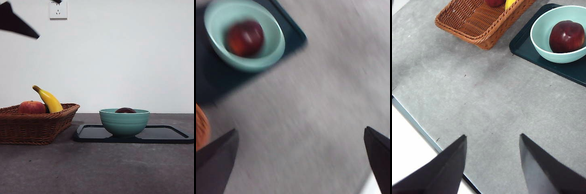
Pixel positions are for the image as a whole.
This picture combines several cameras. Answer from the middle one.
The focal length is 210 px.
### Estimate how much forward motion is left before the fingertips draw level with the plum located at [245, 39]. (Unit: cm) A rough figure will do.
About 24 centimetres along the axis.

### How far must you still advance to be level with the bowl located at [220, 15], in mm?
263 millimetres ahead.

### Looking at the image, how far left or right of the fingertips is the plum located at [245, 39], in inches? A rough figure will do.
Close to 4 inches left.

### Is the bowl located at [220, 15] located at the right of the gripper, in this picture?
no

